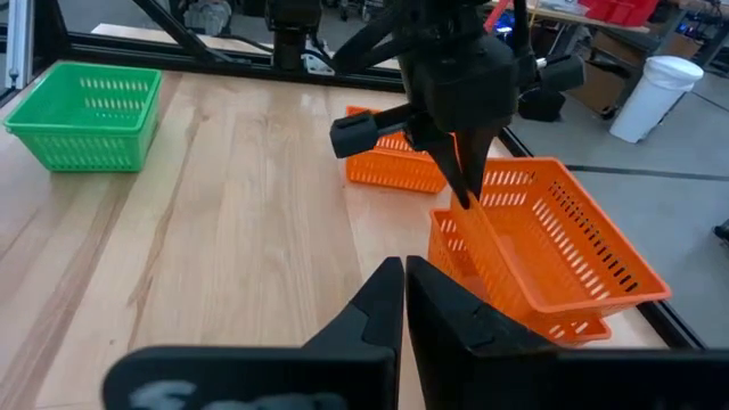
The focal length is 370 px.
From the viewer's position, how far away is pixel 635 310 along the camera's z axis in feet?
1.285

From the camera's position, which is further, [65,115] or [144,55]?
[144,55]

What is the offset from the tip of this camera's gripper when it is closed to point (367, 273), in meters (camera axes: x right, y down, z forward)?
(-0.010, 0.046, 0.254)

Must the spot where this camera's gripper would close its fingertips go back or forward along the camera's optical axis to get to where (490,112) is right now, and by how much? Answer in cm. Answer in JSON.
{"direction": "forward", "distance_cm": 10.0}

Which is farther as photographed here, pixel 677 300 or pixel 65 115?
pixel 677 300

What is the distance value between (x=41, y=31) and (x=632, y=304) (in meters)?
0.794

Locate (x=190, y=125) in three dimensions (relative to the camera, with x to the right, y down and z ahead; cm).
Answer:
(-24.0, -11.1, 50.1)

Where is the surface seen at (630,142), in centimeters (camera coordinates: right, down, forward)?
(208.7, -51.2, 290.4)

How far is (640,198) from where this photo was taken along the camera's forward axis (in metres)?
2.281

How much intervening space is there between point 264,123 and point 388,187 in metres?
0.211

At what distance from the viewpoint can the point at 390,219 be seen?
0.432 metres

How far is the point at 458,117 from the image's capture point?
8.18 inches

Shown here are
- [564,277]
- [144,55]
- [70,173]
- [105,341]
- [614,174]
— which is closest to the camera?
[105,341]

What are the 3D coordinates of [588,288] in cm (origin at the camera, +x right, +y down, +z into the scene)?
(18.6, 6.8, 31.0)

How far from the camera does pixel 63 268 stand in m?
0.307

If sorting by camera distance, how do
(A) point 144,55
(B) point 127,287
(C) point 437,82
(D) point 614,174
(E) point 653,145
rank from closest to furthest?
(C) point 437,82 → (B) point 127,287 → (A) point 144,55 → (D) point 614,174 → (E) point 653,145

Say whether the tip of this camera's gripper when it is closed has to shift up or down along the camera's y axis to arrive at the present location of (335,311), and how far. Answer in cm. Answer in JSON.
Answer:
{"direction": "down", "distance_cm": 7.3}

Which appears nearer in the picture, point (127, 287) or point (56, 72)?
point (127, 287)

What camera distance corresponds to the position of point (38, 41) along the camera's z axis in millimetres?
544

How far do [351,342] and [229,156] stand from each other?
1.470ft

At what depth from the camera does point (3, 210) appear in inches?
13.44

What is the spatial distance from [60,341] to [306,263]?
193 millimetres

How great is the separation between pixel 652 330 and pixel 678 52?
377.0 cm

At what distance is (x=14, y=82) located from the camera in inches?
19.54

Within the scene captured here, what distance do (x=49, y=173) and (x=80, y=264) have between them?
0.145m

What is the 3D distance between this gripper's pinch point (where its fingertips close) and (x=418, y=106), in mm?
175

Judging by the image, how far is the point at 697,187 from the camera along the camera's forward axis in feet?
8.310
